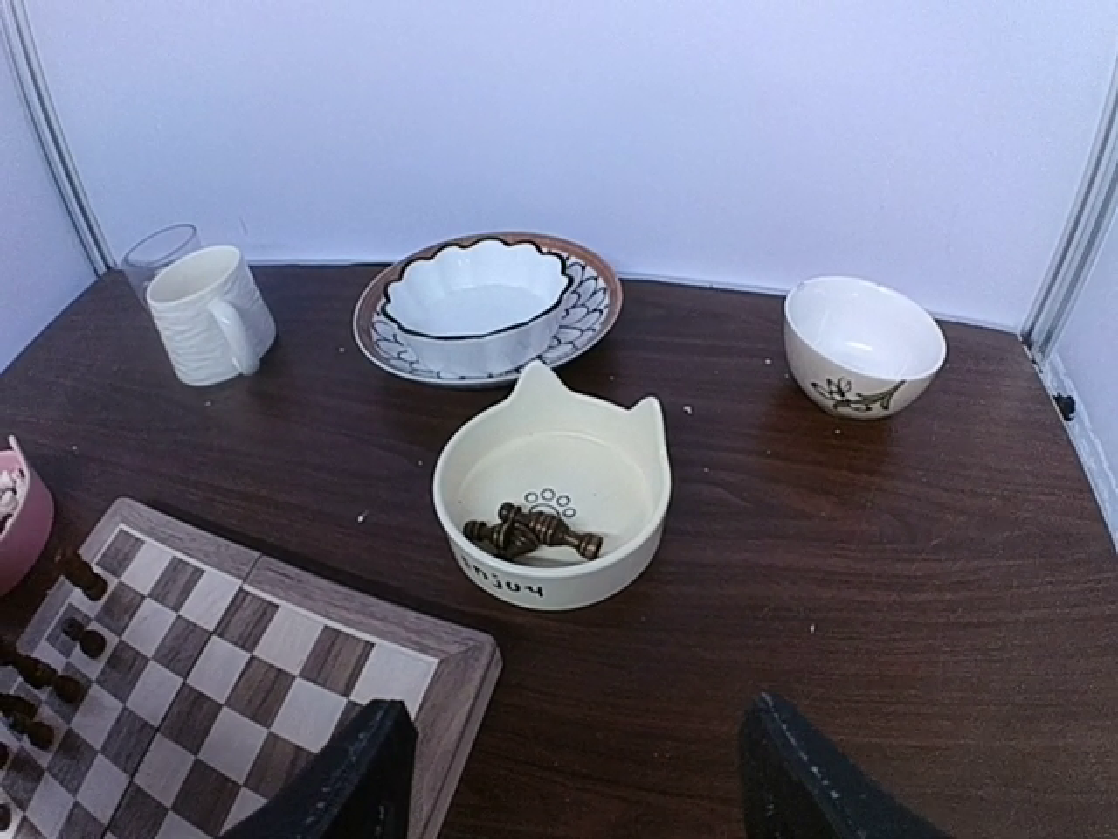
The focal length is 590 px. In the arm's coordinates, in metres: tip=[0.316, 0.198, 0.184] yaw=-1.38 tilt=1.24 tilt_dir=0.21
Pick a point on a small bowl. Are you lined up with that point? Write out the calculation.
Small bowl: pixel (863, 348)
Spot straight below the gripper: (600, 838)
Error right in the picture: about 0.210 m
Error up in the picture: about 0.301 m
Picture right, in the arm's axes = (cos(yaw), sin(yaw)) = (cos(-1.38), sin(-1.38)) = (0.190, -0.982)
Picture up, in the arm's axes = (-sin(yaw), cos(yaw)) = (0.982, 0.190)
Move = error right * picture right + error up * picture up = 0.210 * (0.190, -0.982) + 0.301 * (0.982, 0.190) = (0.335, -0.149) m
Goal = tip + move = (0.316, 0.198) + (0.335, -0.149) = (0.651, 0.049) m
Distance to move = sqrt(0.335^2 + (-0.149)^2) = 0.367 m
Lined up (within 0.02 m)? 0.367 >= 0.02, so no
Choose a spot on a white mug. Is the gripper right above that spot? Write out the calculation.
White mug: pixel (207, 306)
Spot straight below the gripper: (600, 838)
Error right in the picture: about -0.289 m
Error up in the picture: about 0.319 m
Picture right, in the arm's axes = (cos(yaw), sin(yaw)) = (cos(-1.38), sin(-1.38)) = (0.190, -0.982)
Picture up, in the arm's axes = (-sin(yaw), cos(yaw)) = (0.982, 0.190)
Move = error right * picture right + error up * picture up = -0.289 * (0.190, -0.982) + 0.319 * (0.982, 0.190) = (0.258, 0.344) m
Goal = tip + move = (0.316, 0.198) + (0.258, 0.344) = (0.574, 0.542) m
Distance to move = sqrt(0.258^2 + 0.344^2) = 0.430 m
Lined up (within 0.02 m)? 0.430 >= 0.02, so no
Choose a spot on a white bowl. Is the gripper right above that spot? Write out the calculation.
White bowl: pixel (572, 455)
Spot straight below the gripper: (600, 838)
Error right in the picture: about -0.010 m
Error up in the picture: about 0.217 m
Picture right, in the arm's axes = (cos(yaw), sin(yaw)) = (cos(-1.38), sin(-1.38)) = (0.190, -0.982)
Picture up, in the arm's axes = (-sin(yaw), cos(yaw)) = (0.982, 0.190)
Move = error right * picture right + error up * picture up = -0.010 * (0.190, -0.982) + 0.217 * (0.982, 0.190) = (0.211, 0.051) m
Goal = tip + move = (0.316, 0.198) + (0.211, 0.051) = (0.527, 0.249) m
Distance to move = sqrt(0.211^2 + 0.051^2) = 0.217 m
Lined up (within 0.02 m)? 0.217 >= 0.02, so no
